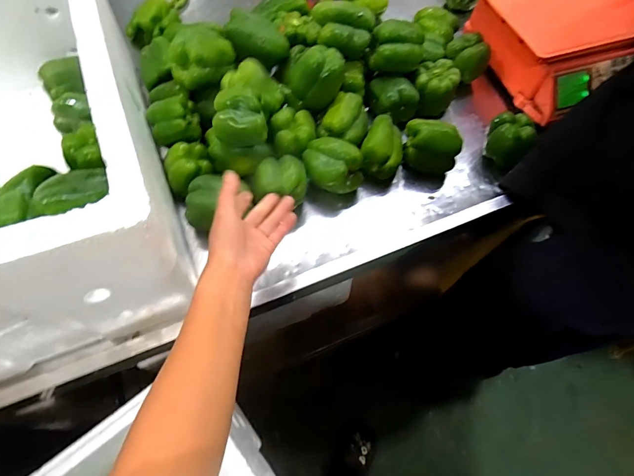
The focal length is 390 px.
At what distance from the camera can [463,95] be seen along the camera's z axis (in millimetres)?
737

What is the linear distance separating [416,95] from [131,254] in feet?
1.695

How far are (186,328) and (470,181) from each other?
0.503 m

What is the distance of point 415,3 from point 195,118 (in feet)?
2.718

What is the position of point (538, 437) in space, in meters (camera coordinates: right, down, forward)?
(0.665, 0.600, 1.192)

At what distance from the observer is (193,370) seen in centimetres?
30.6

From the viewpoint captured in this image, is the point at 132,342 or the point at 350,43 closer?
the point at 132,342

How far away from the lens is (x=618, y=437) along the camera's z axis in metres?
1.159

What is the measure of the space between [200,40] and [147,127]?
0.161 meters

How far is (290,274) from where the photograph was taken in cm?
56.0

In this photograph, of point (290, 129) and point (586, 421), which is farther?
point (586, 421)

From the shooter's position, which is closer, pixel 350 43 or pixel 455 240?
pixel 350 43

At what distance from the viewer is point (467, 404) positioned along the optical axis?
3.798 feet

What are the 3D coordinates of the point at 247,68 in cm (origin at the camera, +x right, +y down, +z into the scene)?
(-10.6, -25.6, 58.6)

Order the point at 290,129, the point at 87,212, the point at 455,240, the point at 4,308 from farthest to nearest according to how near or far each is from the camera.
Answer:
the point at 455,240 > the point at 290,129 > the point at 4,308 > the point at 87,212

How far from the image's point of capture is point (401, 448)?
1.136m

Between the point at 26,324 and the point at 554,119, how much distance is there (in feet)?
2.675

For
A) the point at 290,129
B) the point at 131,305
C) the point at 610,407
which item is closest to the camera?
the point at 131,305

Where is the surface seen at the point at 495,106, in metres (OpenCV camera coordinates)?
(0.364, -0.268, 0.806)

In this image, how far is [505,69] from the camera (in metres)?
0.729

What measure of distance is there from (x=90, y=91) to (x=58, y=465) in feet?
1.380

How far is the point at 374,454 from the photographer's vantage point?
1.125 metres

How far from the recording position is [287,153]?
1.972 feet
